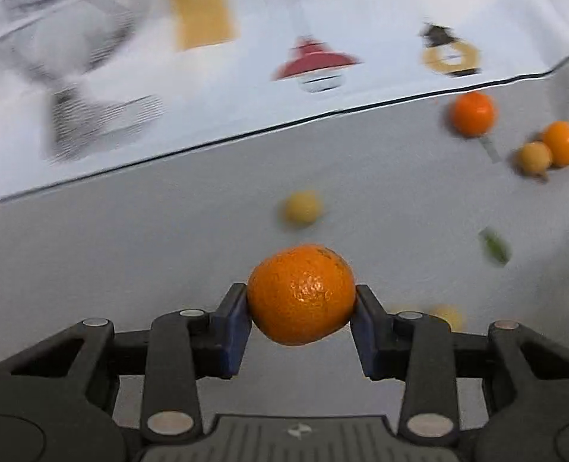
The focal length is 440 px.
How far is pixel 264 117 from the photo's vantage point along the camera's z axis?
38.1cm

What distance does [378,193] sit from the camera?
0.335 m

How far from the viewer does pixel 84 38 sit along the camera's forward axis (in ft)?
1.317

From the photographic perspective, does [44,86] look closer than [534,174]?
No

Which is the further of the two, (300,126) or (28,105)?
(28,105)

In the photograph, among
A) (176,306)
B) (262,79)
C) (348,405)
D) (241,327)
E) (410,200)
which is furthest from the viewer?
(262,79)

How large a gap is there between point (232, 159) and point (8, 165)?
0.234m

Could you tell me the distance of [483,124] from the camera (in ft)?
1.102

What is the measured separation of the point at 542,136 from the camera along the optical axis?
0.333 m

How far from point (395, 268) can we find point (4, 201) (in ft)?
1.154

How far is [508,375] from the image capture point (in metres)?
0.075

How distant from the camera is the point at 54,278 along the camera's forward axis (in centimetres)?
32.0

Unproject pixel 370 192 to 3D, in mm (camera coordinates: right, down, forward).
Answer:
(66, -29, 335)

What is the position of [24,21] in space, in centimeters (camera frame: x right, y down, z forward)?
(-29.0, -22.0, 38.4)

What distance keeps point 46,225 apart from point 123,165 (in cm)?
8.8

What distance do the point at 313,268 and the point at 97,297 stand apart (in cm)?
23.9

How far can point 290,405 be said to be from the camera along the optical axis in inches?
10.33
